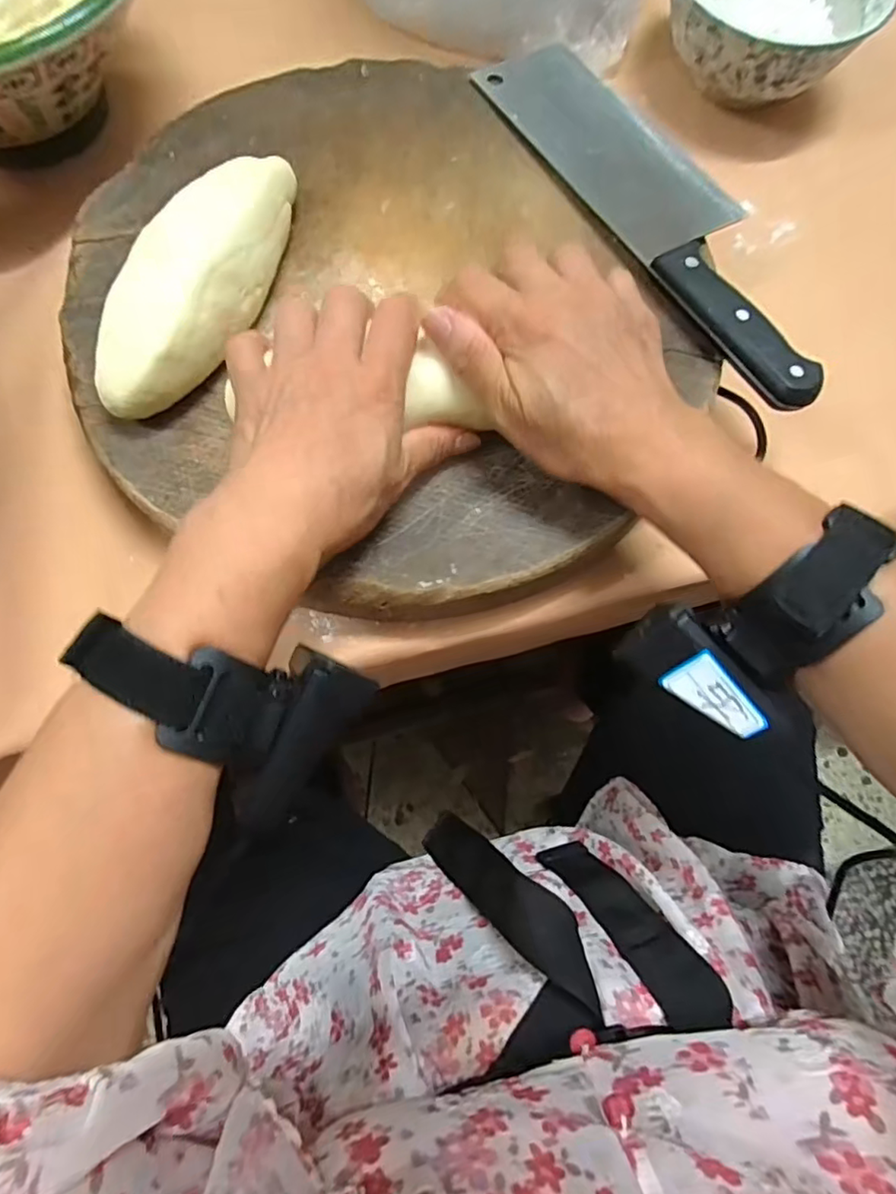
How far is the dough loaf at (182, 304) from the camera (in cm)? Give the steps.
Edges: (260, 157), (123, 420)
Real size ≈ 15.0 cm
Size in the image = √((260 − 123)² + (420 − 157)²) = 297 px
Focal length ≈ 590 px
Depth = focal length × real size / size in the image = 590 × 15.0 / 297 = 29.8 cm
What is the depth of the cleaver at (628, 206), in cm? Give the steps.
Edges: (508, 60), (821, 393)
Real size ≈ 26.3 cm
Size in the image = √((821 − 508)² + (393 − 60)²) = 457 px
Depth = focal length × real size / size in the image = 590 × 26.3 / 457 = 34.0 cm
